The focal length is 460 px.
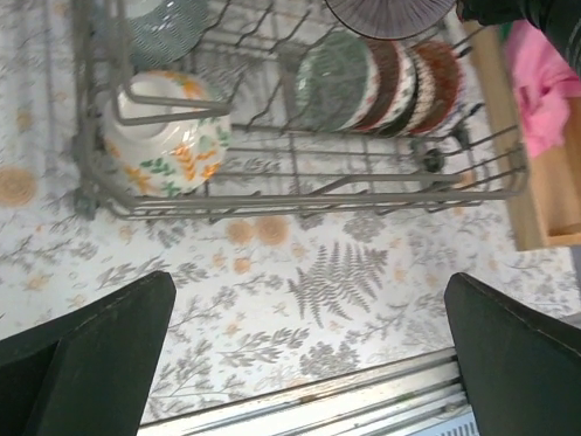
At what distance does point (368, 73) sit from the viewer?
1.612 feet

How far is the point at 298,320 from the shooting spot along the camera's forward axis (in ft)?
1.74

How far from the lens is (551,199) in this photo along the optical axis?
80.5 cm

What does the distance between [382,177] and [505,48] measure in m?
0.39

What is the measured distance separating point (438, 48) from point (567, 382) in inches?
22.13

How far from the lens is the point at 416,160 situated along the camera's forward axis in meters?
0.67

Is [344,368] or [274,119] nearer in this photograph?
[344,368]

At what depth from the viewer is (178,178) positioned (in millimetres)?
407

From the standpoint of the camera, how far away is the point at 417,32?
354mm

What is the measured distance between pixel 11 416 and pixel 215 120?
362 mm

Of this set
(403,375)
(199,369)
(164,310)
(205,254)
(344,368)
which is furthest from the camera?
(403,375)

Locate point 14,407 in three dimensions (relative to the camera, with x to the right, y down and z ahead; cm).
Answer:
(-4.4, 3.0, 7.4)

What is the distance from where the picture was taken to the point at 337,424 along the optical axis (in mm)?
519

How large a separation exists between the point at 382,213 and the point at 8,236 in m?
0.43

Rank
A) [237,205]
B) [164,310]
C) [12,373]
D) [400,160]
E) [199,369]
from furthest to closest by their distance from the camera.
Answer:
[400,160] → [199,369] → [237,205] → [164,310] → [12,373]

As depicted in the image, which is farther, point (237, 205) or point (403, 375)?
point (403, 375)

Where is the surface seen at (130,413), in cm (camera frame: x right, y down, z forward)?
(-4.1, 5.0, 11.8)

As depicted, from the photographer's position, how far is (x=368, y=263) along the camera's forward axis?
23.32 inches

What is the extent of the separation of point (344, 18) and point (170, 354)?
1.151ft

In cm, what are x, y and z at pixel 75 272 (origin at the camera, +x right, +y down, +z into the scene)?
(-20.2, 5.2, 43.8)

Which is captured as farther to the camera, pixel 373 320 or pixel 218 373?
pixel 373 320

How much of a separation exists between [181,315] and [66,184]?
0.560 feet

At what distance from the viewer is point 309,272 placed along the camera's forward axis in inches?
21.65
